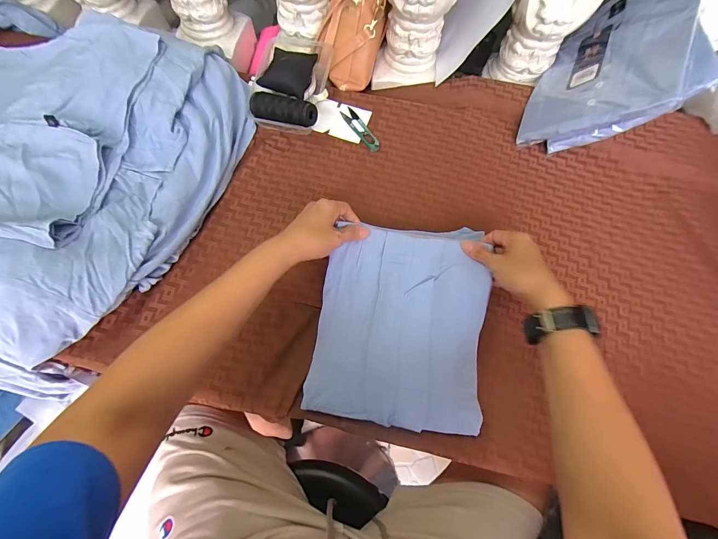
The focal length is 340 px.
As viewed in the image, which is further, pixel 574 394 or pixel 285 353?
pixel 285 353

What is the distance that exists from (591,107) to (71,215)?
73.3 cm

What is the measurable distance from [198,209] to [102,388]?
0.281m

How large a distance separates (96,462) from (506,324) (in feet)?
1.497

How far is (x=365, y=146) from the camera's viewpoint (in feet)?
1.874

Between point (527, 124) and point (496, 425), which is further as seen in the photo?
point (527, 124)

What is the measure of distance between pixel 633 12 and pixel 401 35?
345 mm

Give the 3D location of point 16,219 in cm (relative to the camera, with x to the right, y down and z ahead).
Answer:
(-43.1, -6.3, 42.3)

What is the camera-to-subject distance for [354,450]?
1.033 meters

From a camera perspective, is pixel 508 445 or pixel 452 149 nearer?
pixel 508 445

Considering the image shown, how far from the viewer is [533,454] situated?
40.8 centimetres

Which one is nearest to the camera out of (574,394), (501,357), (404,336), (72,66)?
(574,394)

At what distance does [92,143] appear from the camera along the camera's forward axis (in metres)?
0.464

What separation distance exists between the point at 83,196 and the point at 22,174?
79 mm

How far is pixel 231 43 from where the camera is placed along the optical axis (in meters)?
0.663

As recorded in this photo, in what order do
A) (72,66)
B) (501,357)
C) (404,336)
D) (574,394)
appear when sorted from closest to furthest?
(574,394) < (404,336) < (501,357) < (72,66)

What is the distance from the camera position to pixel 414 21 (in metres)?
0.547

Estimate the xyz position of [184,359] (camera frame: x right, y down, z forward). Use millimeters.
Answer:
(-161, 82, 308)

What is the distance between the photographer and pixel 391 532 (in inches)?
18.71

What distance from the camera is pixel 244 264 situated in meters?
0.357

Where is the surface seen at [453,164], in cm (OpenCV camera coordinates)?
(15.9, -17.7, 56.5)

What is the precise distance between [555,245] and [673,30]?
303 mm

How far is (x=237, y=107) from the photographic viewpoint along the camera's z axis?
0.554m
